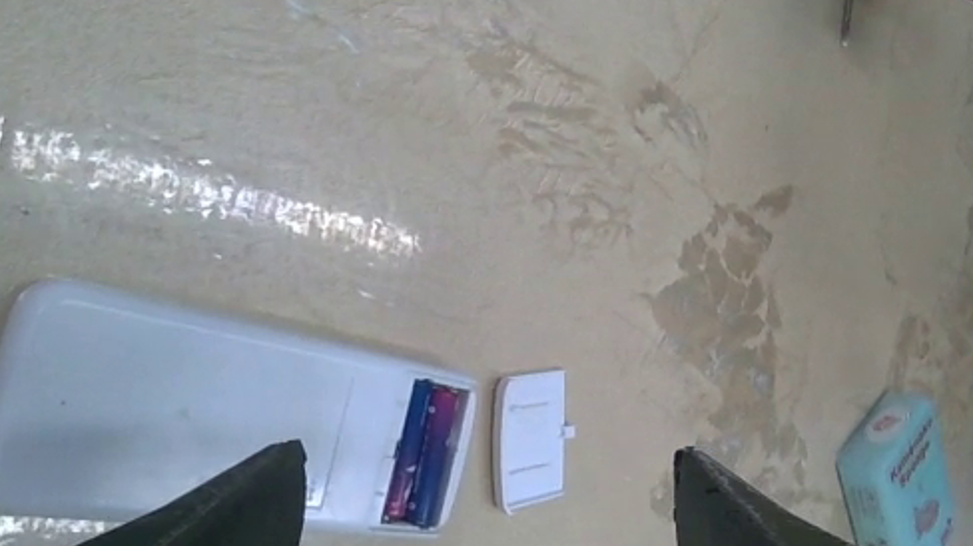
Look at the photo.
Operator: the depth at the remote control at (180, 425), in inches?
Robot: 7.5 in
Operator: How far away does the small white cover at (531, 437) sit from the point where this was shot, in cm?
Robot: 28.6 cm
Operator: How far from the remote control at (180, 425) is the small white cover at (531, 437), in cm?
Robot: 13.0 cm
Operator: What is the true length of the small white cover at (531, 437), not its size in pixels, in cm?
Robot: 5.0 cm
